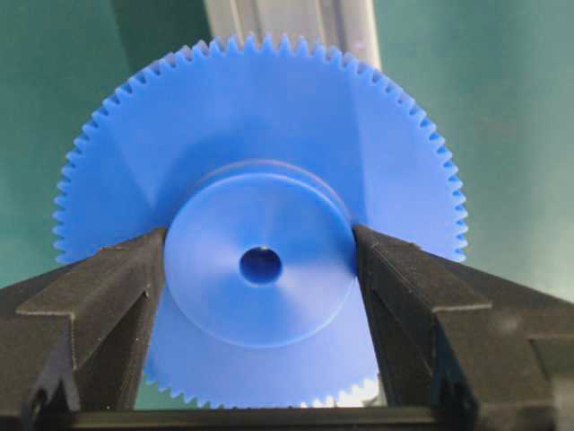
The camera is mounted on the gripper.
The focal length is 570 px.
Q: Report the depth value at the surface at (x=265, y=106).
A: approximately 15.5cm
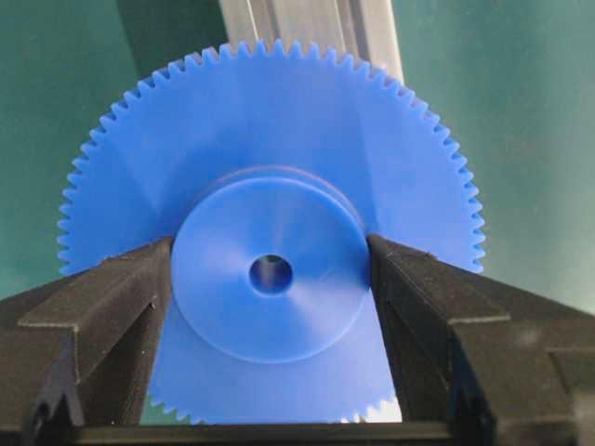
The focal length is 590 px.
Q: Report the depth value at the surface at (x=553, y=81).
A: approximately 23.2cm
